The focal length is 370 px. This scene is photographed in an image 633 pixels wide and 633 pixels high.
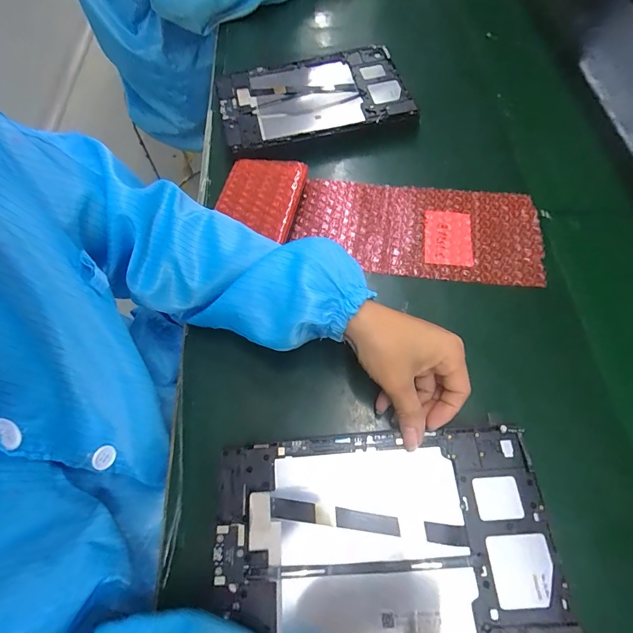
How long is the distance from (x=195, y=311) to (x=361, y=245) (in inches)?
7.30

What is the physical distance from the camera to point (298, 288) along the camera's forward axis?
28.2 centimetres

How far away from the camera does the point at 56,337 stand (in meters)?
0.264

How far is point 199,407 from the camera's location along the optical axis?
341 mm

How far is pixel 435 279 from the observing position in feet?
1.254

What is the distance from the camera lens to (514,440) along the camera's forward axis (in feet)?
0.947

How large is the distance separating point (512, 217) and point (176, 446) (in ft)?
1.347

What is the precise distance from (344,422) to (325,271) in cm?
13.4

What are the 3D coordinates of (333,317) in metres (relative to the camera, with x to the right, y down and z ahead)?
(0.013, 0.001, 0.285)

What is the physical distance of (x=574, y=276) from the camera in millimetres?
400

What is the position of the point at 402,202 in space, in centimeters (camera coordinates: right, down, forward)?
(9.8, -12.9, 42.2)

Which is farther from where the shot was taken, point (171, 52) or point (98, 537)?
point (171, 52)

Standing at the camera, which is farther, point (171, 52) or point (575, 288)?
point (171, 52)

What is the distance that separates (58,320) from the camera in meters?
0.257

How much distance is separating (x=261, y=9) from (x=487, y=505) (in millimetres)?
735

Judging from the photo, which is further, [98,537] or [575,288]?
[575,288]

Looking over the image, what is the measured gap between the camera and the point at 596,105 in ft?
1.588

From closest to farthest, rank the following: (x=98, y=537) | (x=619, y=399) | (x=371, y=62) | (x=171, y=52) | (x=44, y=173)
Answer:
(x=44, y=173) < (x=98, y=537) < (x=619, y=399) < (x=371, y=62) < (x=171, y=52)

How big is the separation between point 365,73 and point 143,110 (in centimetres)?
64.4

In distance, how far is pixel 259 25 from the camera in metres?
0.592

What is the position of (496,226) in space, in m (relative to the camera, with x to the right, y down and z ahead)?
(0.195, -0.098, 0.404)

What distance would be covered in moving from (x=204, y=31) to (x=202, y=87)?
0.609 ft

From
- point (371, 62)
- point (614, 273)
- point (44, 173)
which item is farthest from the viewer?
point (371, 62)
